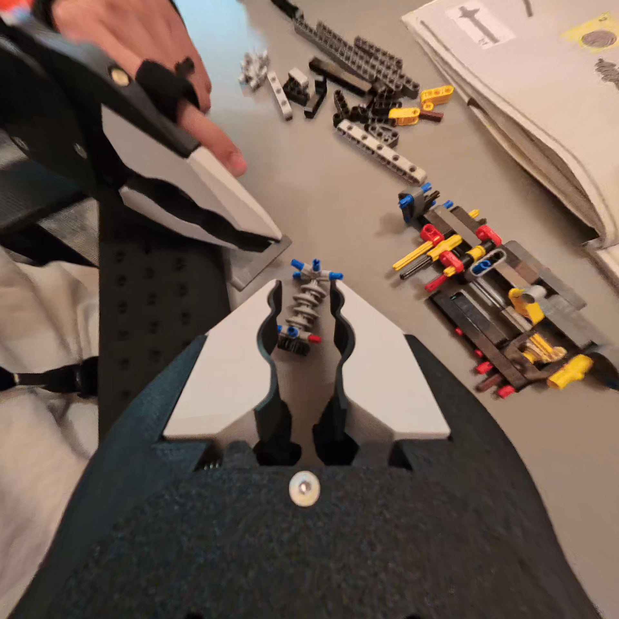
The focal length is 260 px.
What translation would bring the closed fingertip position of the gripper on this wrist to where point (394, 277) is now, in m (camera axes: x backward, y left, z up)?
(-0.029, -0.060, 0.007)

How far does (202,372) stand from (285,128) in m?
0.238

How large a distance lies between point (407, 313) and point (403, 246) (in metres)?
0.049

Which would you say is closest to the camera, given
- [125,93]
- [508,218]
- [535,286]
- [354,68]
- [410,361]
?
[410,361]

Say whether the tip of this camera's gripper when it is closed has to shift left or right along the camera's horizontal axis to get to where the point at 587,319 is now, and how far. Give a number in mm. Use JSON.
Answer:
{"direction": "right", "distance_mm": 157}

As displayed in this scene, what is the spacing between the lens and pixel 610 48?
0.189 m

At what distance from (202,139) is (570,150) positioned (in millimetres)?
218

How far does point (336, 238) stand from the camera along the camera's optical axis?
0.197 m

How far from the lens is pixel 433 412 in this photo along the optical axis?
6.8 centimetres

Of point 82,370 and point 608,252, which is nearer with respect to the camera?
point 608,252

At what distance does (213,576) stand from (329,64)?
12.74 inches

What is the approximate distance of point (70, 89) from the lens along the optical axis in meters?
0.117

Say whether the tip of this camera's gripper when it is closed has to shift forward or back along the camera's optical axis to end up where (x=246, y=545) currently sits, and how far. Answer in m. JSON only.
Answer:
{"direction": "back", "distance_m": 0.110}

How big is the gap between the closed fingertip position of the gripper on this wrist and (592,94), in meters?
0.233

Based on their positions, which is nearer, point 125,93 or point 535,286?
point 125,93

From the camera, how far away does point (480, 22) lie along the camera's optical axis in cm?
21.9

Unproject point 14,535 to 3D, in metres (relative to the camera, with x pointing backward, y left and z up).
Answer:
(-0.135, 0.154, -0.117)

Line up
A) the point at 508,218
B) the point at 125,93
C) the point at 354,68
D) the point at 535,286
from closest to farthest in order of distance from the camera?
the point at 125,93, the point at 535,286, the point at 508,218, the point at 354,68

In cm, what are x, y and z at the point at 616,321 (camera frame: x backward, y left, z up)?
(-15.0, -17.8, -0.7)

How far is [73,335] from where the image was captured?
0.206 m

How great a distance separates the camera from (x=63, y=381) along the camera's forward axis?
0.178 metres

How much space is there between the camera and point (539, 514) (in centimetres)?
4.9

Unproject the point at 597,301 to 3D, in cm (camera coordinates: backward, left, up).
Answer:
(-15.4, -17.2, 0.5)

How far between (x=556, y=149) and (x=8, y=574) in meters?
0.381

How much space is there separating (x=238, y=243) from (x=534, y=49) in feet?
0.894

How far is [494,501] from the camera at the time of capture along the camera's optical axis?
0.051 m

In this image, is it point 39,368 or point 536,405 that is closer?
point 536,405
